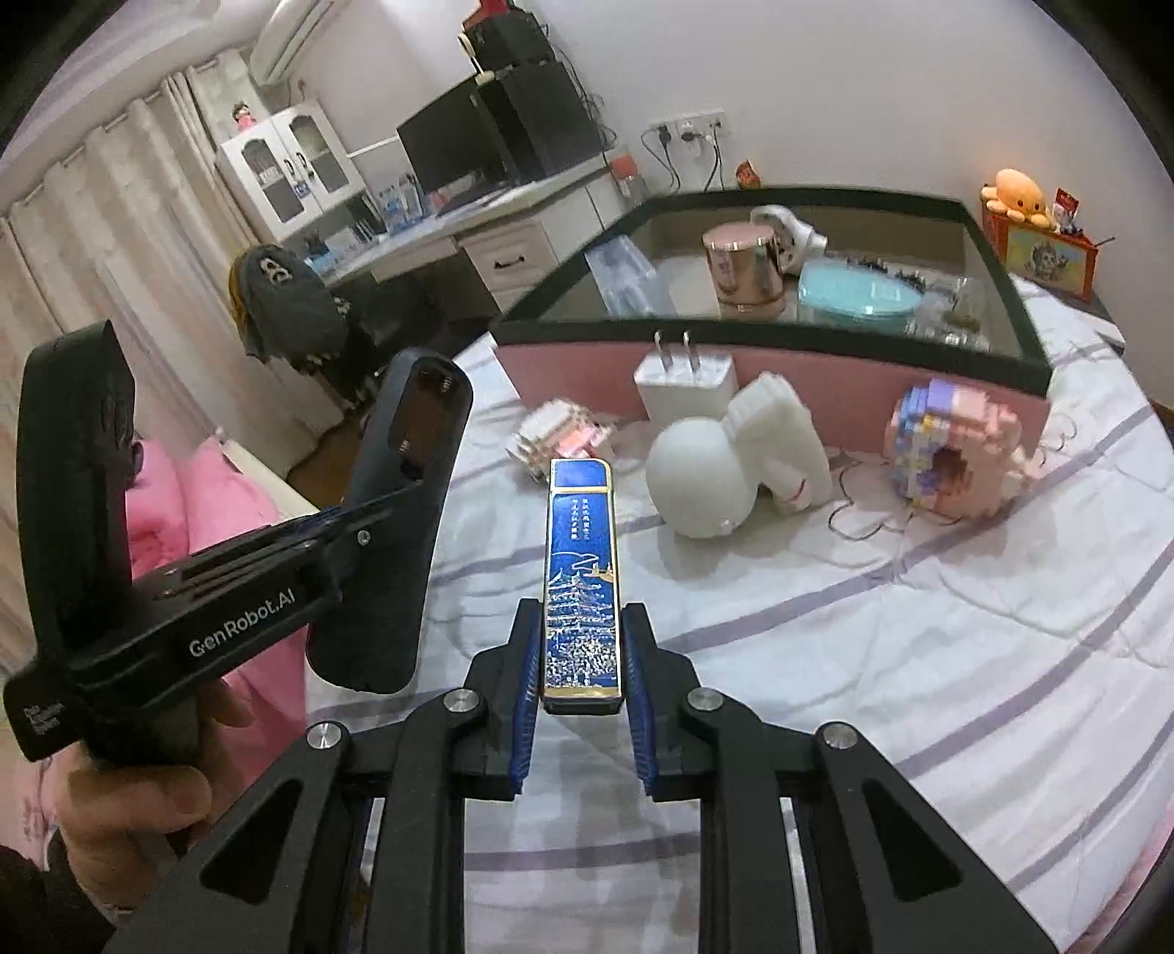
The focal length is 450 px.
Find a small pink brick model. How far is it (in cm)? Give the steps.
Position in the image: (562, 437)
Edges: (509, 452), (602, 424)
Apparent size = √((602 − 509)² + (452 − 424)²) = 97 px
Actual size ≈ 4.8 cm
Distance = focal length × actual size ÷ apparent size = 450 × 4.8 ÷ 97 = 22.3 cm
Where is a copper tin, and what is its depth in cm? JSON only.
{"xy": [742, 268], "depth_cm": 22.2}
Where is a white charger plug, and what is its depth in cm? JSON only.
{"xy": [687, 386], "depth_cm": 17.0}
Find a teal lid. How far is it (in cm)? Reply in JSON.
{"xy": [859, 294], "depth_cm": 17.6}
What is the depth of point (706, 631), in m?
0.14
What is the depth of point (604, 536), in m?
0.12
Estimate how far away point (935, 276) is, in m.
0.22
